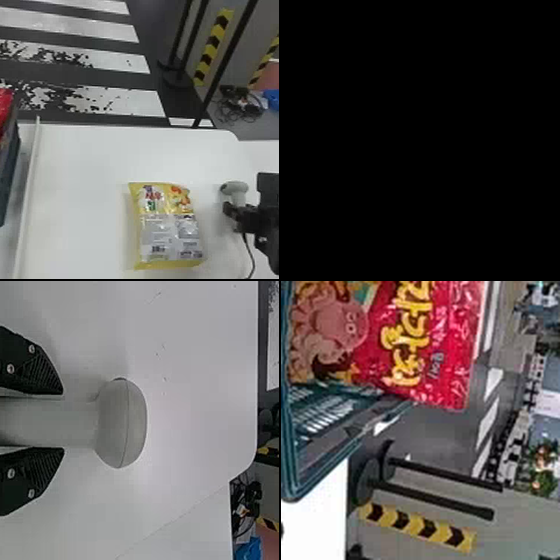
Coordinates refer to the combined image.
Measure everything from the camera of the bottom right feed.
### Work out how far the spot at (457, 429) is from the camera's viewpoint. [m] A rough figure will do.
Approx. 5.3 m.

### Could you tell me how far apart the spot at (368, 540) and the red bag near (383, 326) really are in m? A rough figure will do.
Approx. 2.6 m.

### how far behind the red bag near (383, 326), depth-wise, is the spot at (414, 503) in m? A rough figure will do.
Approx. 2.4 m.

